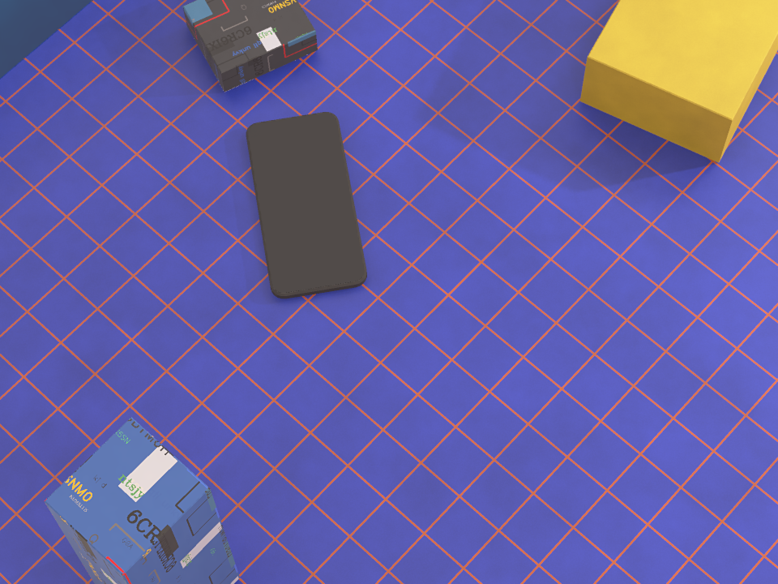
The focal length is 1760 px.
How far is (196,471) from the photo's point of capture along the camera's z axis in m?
1.269

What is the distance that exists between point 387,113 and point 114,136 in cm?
21.6

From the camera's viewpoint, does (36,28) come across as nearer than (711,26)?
No

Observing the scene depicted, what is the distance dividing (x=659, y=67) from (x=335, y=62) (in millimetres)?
260

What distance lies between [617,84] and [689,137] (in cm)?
7.0

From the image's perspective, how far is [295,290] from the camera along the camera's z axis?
1319 millimetres

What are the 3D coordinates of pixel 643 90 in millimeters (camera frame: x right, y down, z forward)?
(193, -152, 1334)

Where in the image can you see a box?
[249, 36]

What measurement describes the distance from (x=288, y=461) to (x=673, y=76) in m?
0.407

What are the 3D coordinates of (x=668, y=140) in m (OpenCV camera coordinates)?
(0.219, -0.118, 1.377)

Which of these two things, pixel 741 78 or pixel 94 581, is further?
pixel 741 78

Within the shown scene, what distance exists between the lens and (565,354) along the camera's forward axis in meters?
1.303

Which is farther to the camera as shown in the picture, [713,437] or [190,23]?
[190,23]

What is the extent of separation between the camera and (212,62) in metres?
1.391

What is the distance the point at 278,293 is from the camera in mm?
1319

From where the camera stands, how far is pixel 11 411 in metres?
1.291

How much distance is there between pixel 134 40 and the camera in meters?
1.424

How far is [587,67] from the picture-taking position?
4.419 feet
